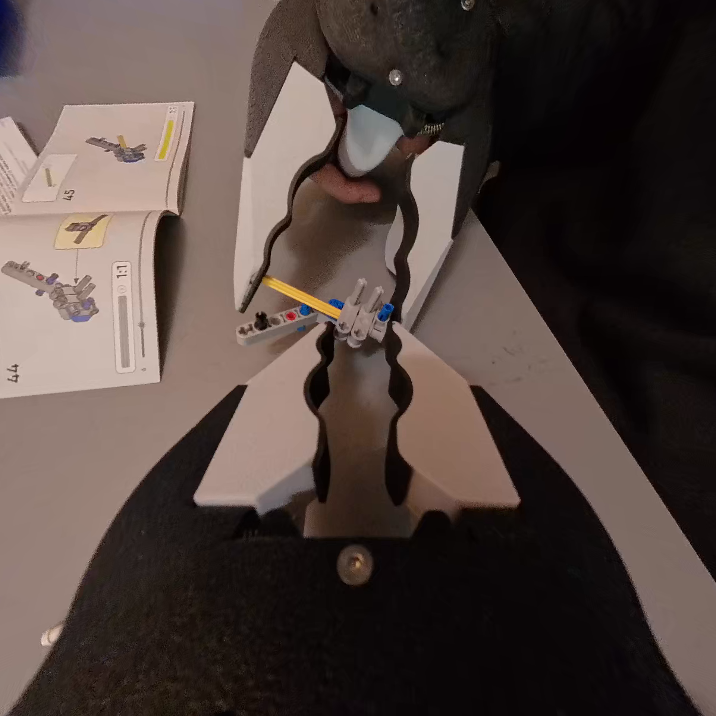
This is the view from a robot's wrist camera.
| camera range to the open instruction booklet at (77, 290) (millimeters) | 166 |
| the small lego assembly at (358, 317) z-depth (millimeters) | 143 |
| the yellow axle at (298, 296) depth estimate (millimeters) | 144 |
